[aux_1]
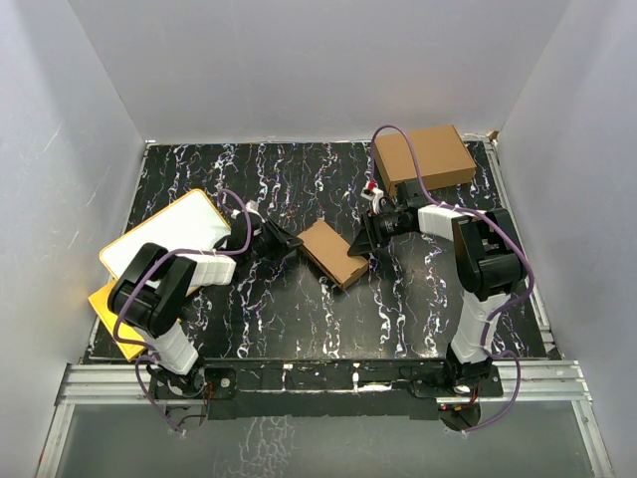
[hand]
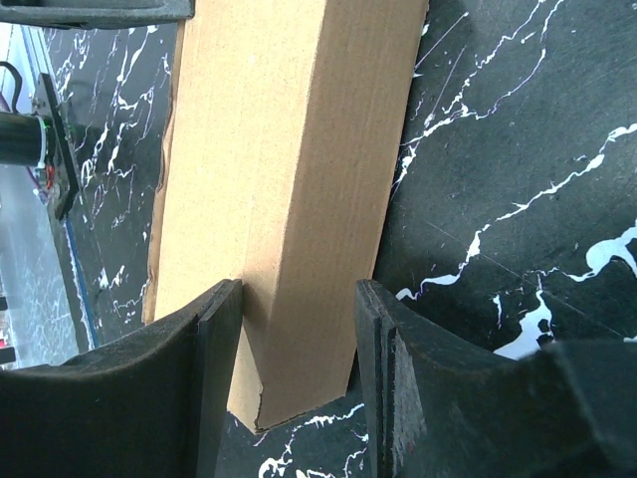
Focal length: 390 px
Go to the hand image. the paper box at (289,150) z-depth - 13 centimeters
